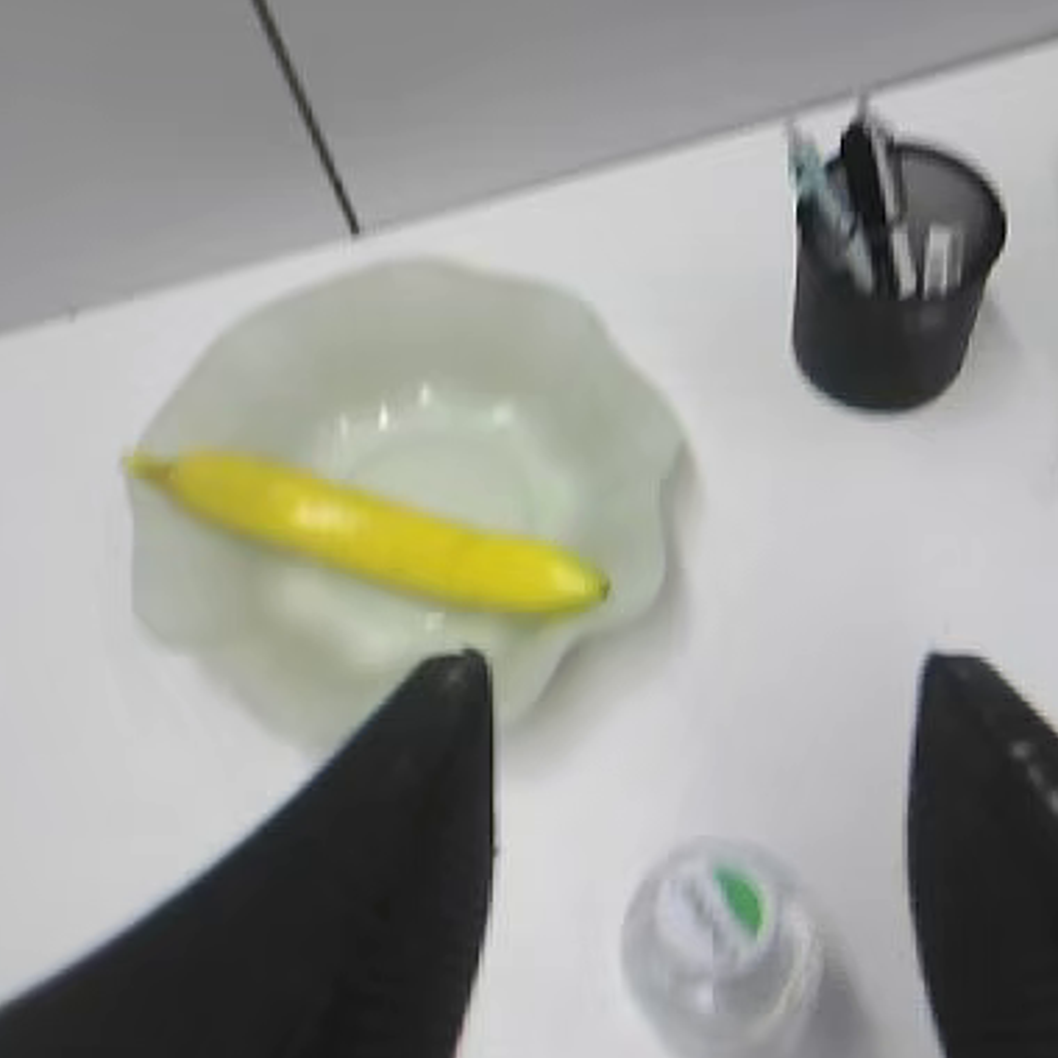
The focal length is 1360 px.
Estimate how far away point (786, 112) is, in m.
0.69
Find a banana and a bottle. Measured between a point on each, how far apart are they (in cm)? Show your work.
Banana: at (374, 538), depth ≈ 54.2 cm
Bottle: at (719, 928), depth ≈ 34.2 cm
Gap across the image ≈ 14.9 cm
Depth gap = 54.2 − 34.2 = 20.0 cm
Distance = √(gap across the image² + depth gap²) = √(14.9² + 20.0²) = 24.9 cm
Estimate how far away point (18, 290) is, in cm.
62.4
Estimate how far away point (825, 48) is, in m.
0.66
